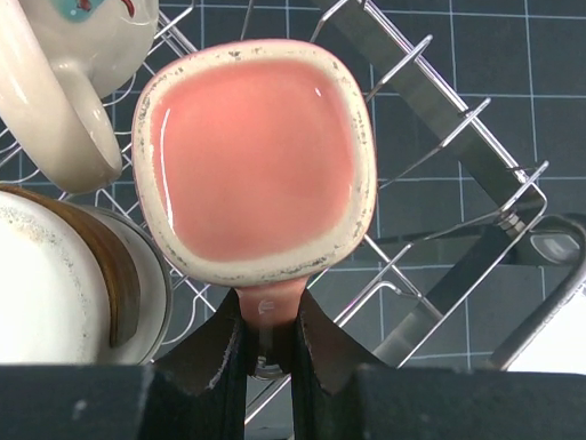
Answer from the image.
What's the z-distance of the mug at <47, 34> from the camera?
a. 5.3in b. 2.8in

a

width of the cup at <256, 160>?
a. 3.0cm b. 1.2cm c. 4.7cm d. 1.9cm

c

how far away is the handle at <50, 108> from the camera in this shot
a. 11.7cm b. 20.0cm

a

